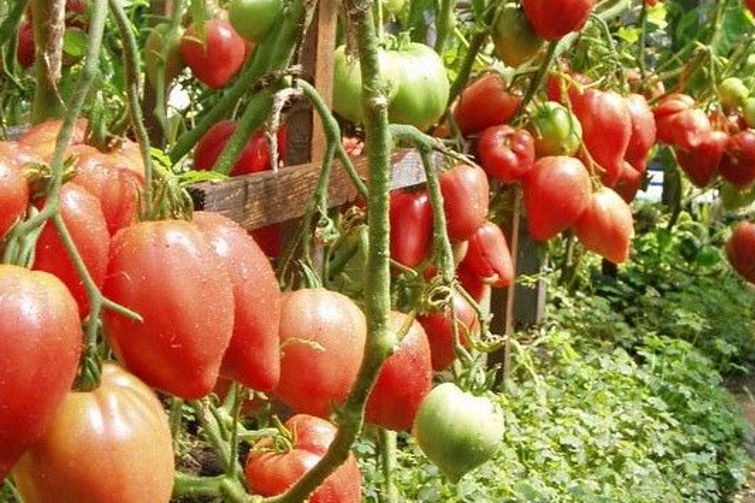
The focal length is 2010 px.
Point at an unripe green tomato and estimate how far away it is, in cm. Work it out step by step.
Pixel: (514, 37)
Endpoints: (509, 4), (520, 64)
Size in the image = √((520 − 509)² + (64 − 4)²) = 61 px
Actual size ≈ 5.9 cm
Depth = focal length × actual size / size in the image = 2010 × 5.9 / 61 = 194.4 cm
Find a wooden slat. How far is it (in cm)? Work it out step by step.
Pixel: (295, 190)
Endpoints: (196, 207), (422, 167)
Size in the image = √((422 − 196)² + (207 − 167)²) = 230 px
Actual size ≈ 16.2 cm
Depth = focal length × actual size / size in the image = 2010 × 16.2 / 230 = 141.6 cm
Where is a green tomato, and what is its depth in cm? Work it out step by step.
Pixel: (458, 430)
Endpoints: (428, 396), (486, 461)
Size in the image = √((486 − 428)² + (461 − 396)²) = 87 px
Actual size ≈ 6.3 cm
Depth = focal length × actual size / size in the image = 2010 × 6.3 / 87 = 145.6 cm
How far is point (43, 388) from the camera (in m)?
0.900
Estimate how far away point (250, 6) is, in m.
1.629
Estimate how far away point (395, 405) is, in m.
1.428
